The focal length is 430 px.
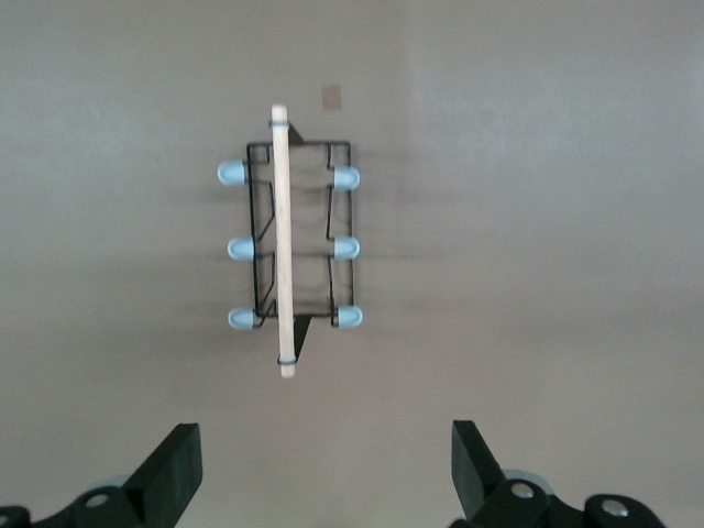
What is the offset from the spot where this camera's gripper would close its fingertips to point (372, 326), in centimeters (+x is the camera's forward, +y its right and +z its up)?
(41.6, 3.3, -1.6)

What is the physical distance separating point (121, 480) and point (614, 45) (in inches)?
34.81

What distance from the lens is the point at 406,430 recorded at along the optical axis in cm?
61.0

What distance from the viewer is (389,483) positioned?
0.626 meters

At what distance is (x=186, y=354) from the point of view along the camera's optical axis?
584 mm

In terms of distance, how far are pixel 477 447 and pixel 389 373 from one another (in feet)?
1.560

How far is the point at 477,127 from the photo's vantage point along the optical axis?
535 mm

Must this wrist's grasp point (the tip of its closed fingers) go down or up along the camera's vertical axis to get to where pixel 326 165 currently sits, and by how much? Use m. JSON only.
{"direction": "up", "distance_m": 0.193}

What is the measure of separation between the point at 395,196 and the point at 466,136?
0.382 feet

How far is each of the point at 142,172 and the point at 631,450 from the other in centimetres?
78.8

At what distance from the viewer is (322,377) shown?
1.947 ft

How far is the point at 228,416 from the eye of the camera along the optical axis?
60.1 centimetres

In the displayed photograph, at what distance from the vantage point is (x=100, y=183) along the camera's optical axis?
0.540m

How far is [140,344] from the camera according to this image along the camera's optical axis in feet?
1.903

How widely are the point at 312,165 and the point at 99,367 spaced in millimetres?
405

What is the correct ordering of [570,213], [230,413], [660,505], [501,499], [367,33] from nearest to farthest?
1. [501,499]
2. [367,33]
3. [570,213]
4. [230,413]
5. [660,505]

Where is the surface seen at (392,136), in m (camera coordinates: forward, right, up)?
(0.536, 0.046, 0.166)

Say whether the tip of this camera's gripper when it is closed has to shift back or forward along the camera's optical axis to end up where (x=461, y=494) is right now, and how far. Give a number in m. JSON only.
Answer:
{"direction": "back", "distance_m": 0.029}

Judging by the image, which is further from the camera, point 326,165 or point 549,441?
point 549,441

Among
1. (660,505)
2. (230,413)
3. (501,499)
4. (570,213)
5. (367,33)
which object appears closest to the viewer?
(501,499)

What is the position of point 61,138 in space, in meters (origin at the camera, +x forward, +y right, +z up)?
(0.529, -0.369, 0.164)

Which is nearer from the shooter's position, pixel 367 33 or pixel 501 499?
pixel 501 499

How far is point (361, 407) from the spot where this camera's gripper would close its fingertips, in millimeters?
459

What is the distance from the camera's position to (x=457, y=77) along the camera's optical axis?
1.719ft

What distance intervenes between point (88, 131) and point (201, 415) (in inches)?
15.87

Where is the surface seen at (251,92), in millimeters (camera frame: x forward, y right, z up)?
(523, -128, 217)

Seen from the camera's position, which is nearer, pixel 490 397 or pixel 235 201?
pixel 235 201
